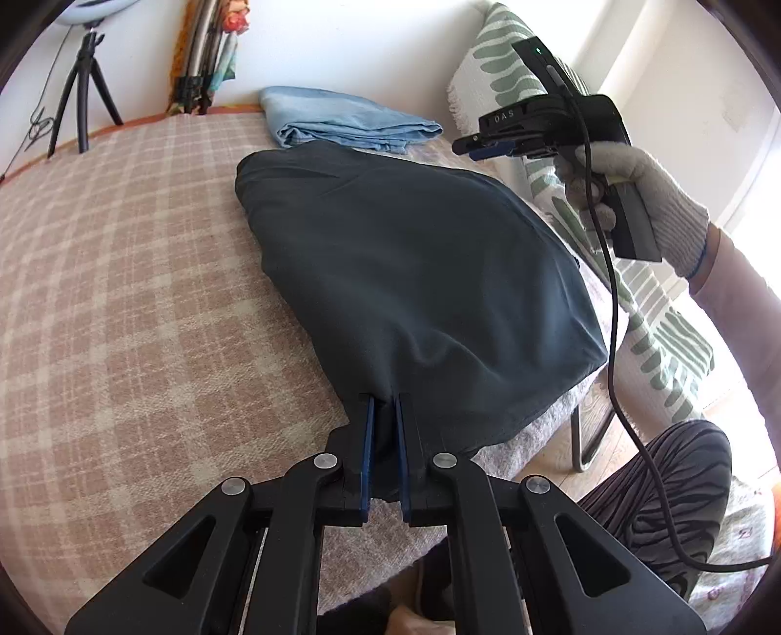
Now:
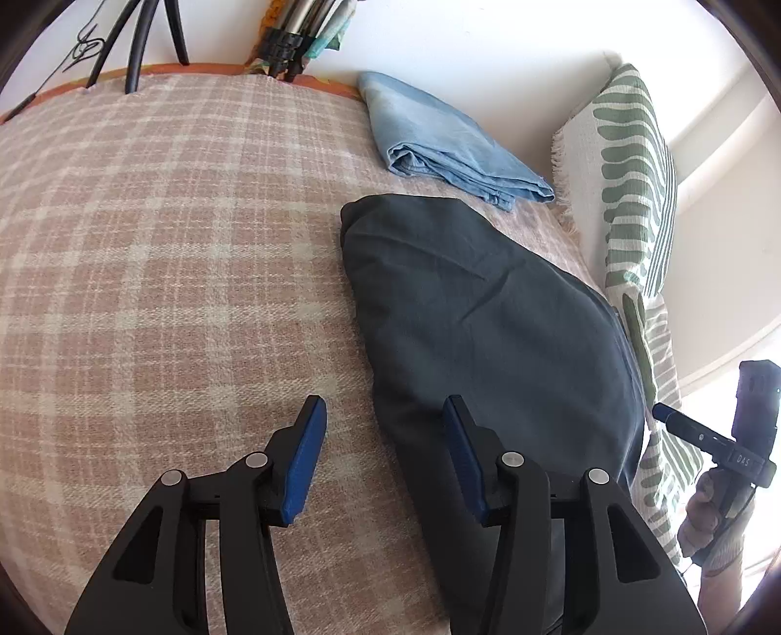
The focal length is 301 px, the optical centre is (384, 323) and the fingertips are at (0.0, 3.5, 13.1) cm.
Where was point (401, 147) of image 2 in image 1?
[286, 127]
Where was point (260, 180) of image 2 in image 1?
[185, 175]
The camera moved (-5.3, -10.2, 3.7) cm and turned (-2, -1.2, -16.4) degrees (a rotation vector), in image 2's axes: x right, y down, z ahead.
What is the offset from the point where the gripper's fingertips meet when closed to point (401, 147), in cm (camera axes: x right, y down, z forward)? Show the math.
Same point in image 1: (286, 127)
Lens distortion: too large to triangulate
Depth ≈ 23.9 cm
Right of the camera ≈ 1.5 cm
Down from the camera ≈ -16.0 cm
From the fingertips = (right, down, depth) - fingertips = (1.5, -16.0, 23.9) - (0.0, 3.5, 13.1) = (1.5, -19.5, 10.8) cm
Between the fingers? no
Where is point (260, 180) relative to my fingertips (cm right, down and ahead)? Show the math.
Same point in image 1: (185, 175)
Lens distortion: too large to triangulate
Depth ≈ 17.8 cm
Right of the camera ≈ -8.6 cm
Down from the camera ≈ -9.9 cm
From the fingertips = (right, down, depth) - fingertips = (-8.6, -9.9, 17.8) - (0.0, 3.5, 13.1) = (-8.6, -13.4, 4.7) cm
Between the fingers? no
